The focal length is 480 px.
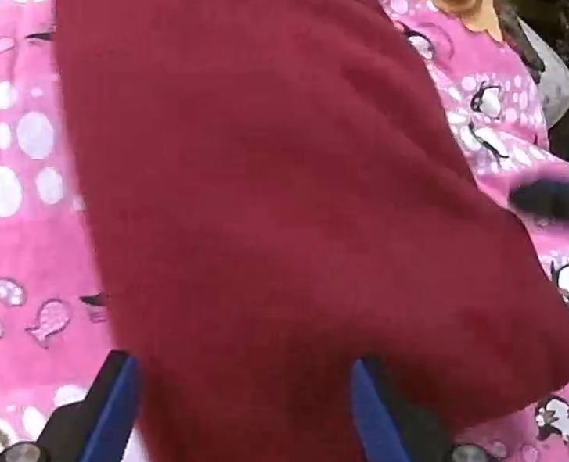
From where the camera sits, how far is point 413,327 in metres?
0.151

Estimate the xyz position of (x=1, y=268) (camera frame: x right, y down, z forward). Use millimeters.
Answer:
(-116, 15, 173)

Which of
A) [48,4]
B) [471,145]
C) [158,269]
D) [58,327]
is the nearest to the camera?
[158,269]

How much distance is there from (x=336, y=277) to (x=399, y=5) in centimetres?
43.2

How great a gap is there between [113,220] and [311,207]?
0.212 ft

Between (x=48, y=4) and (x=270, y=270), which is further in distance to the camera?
(x=48, y=4)

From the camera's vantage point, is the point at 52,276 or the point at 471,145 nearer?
the point at 52,276

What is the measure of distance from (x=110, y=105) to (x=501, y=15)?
62.9cm

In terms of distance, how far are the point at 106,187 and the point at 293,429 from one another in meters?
0.097

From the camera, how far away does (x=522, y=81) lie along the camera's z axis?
1.678ft

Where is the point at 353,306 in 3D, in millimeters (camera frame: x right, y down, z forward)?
(22, 24, 148)

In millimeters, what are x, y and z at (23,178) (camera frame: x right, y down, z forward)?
(-113, -23, 185)

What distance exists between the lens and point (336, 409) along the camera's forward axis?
144 mm

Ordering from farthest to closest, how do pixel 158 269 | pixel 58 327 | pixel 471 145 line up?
1. pixel 471 145
2. pixel 58 327
3. pixel 158 269

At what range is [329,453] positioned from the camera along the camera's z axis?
0.471 ft

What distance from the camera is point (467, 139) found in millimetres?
322

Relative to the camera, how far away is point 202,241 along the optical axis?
0.144m

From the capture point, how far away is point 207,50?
16.2 centimetres

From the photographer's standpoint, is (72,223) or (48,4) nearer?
(72,223)

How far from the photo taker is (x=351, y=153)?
6.68 inches

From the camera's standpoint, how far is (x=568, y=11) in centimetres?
79.0

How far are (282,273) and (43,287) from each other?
10.3 cm

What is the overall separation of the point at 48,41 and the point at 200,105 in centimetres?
11.5
